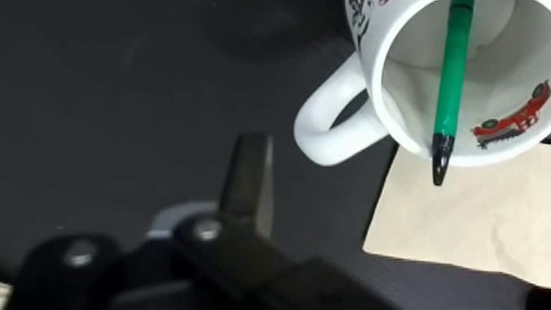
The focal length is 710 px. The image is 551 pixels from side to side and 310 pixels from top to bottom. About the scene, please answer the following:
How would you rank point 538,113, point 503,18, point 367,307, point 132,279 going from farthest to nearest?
point 503,18
point 538,113
point 132,279
point 367,307

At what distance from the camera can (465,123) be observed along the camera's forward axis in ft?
1.076

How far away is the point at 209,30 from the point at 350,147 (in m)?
0.118

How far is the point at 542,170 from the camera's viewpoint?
42.7 cm

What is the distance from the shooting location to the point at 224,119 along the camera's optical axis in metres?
0.419

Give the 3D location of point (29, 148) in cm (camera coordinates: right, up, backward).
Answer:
(-14.6, 0.5, -43.4)

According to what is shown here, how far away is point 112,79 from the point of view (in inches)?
16.02

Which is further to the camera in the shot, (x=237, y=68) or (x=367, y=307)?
(x=237, y=68)

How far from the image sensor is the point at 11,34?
1.289ft

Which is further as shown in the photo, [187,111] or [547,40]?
[187,111]

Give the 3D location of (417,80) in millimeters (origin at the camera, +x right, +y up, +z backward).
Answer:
(77, 40, -373)

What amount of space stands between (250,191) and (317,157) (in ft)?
0.656

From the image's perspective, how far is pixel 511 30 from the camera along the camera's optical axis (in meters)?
0.364

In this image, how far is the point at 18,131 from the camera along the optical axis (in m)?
0.427

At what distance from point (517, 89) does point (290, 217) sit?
182mm

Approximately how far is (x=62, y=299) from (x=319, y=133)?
23.9 centimetres

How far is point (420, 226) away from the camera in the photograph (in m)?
0.456

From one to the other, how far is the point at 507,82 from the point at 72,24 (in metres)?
0.233

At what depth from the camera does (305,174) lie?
1.445 feet

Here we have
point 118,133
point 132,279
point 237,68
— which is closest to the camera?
point 132,279

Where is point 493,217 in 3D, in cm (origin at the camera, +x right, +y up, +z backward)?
(14.0, -4.0, -45.0)

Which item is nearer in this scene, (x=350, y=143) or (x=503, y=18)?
(x=350, y=143)
